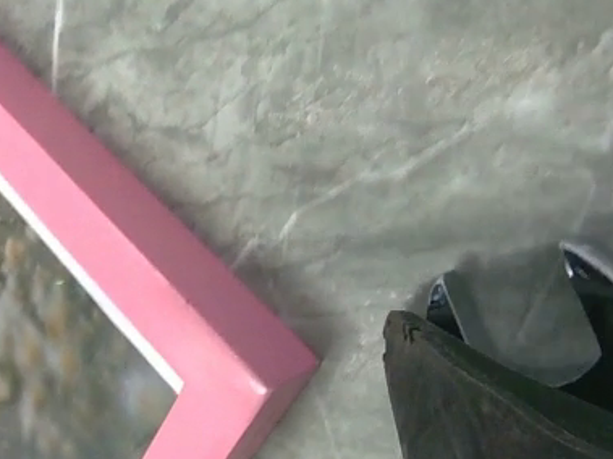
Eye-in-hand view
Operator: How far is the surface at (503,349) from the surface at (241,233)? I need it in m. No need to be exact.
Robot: 0.07 m
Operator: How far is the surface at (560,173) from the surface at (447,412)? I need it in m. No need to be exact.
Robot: 0.05 m
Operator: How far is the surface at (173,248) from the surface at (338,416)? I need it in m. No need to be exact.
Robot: 0.06 m
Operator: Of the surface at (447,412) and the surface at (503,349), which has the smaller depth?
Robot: the surface at (447,412)
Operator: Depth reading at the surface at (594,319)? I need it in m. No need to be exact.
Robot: 0.13 m
